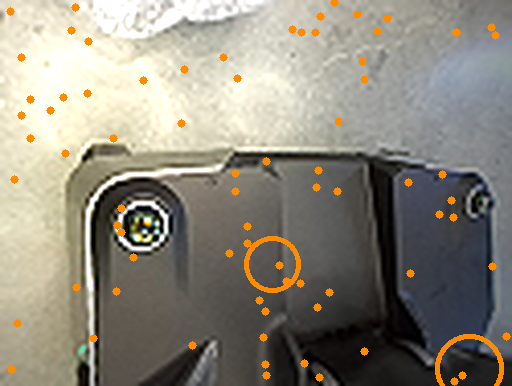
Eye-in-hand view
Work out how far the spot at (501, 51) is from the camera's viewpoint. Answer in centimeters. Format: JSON {"estimate_cm": 106.2}
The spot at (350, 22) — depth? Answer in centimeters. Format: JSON {"estimate_cm": 83.2}
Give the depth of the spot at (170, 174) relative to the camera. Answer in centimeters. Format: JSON {"estimate_cm": 43.0}
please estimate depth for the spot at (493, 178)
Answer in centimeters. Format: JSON {"estimate_cm": 111.4}
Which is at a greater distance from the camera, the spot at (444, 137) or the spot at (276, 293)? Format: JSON {"estimate": "spot at (444, 137)"}
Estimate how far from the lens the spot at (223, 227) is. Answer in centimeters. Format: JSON {"estimate_cm": 45.7}
